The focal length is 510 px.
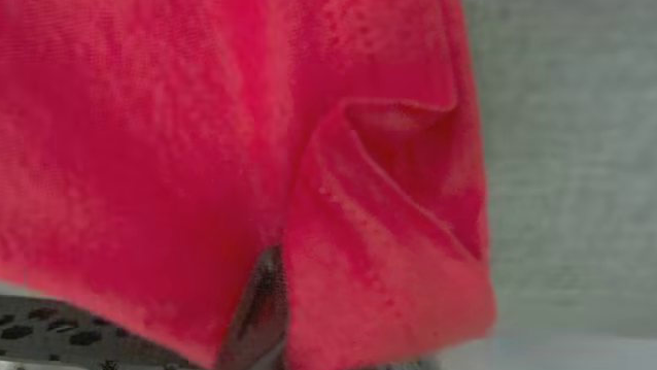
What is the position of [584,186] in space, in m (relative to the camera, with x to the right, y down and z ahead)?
(0.047, 0.000, 0.098)

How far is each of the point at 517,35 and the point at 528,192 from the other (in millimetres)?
29

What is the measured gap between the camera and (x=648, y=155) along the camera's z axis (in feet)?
0.311

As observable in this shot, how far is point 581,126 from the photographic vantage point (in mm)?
94

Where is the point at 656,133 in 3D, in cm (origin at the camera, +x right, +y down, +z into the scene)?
(5.7, -0.9, 9.3)

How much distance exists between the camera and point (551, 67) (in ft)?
0.299

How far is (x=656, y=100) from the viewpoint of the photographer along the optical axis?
91 millimetres

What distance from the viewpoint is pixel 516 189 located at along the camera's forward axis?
0.099m

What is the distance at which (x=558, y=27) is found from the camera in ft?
0.291

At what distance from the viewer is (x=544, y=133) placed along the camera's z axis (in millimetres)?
95

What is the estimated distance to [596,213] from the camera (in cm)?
9.9

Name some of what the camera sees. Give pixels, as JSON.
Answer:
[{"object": "red garment", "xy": [39, 72]}]
